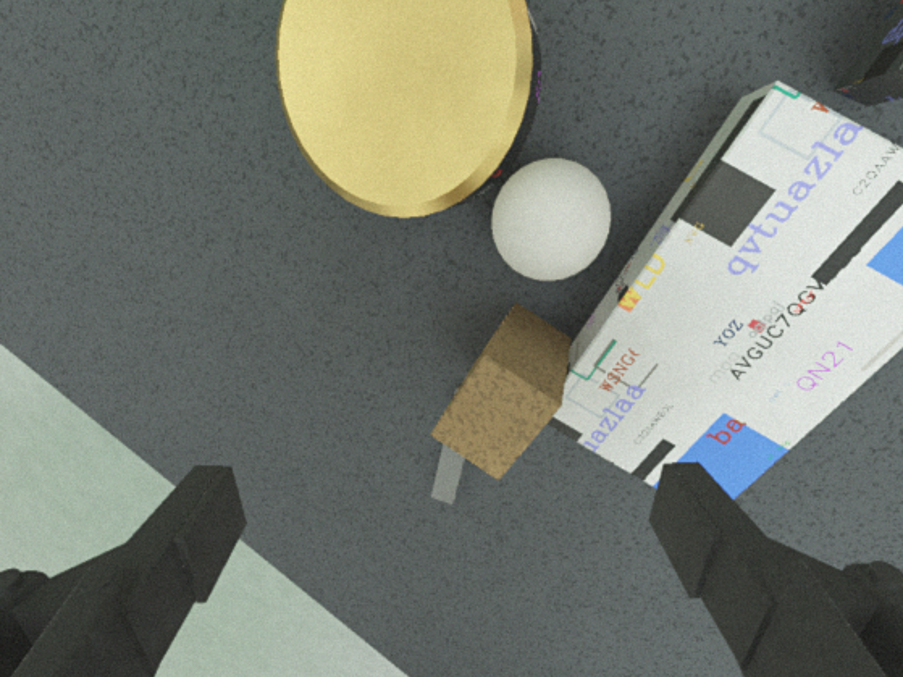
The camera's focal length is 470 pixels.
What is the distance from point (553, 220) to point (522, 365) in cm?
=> ~4.5 cm.
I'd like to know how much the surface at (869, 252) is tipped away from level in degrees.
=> ~0 degrees.
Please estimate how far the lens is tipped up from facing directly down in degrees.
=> ~25 degrees.
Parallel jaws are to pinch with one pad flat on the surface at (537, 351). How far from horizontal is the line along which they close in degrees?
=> ~0 degrees.
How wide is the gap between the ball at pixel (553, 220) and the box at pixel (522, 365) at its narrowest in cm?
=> ~1.6 cm.
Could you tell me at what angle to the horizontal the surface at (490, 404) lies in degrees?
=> ~0 degrees.
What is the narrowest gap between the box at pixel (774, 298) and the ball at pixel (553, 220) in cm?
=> ~1.3 cm.
